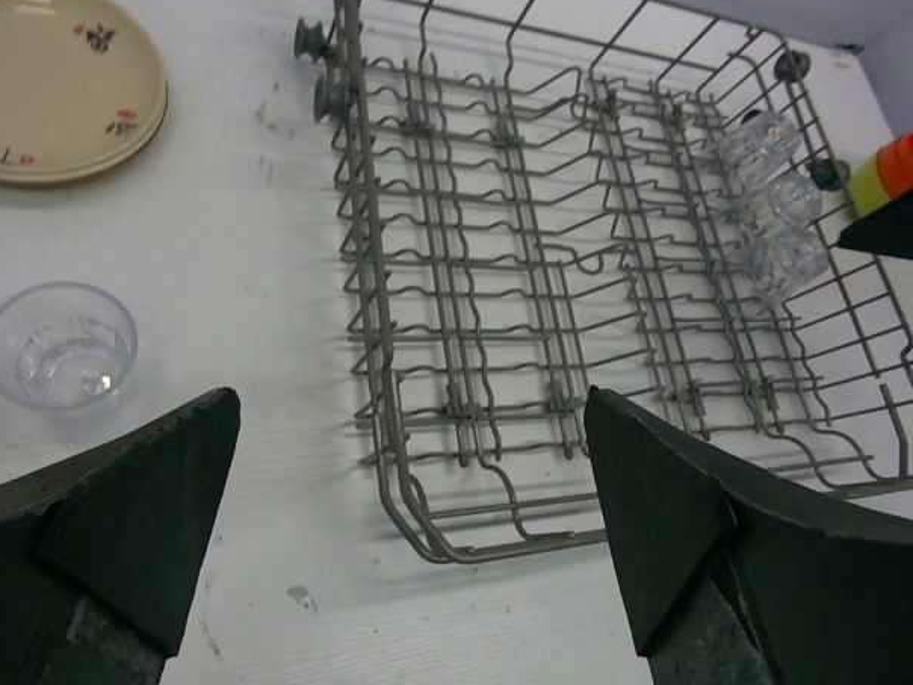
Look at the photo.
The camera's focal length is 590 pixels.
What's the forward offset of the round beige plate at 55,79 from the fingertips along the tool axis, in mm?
281

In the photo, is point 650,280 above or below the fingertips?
above

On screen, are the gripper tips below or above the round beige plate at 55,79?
below

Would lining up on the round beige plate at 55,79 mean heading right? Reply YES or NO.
NO

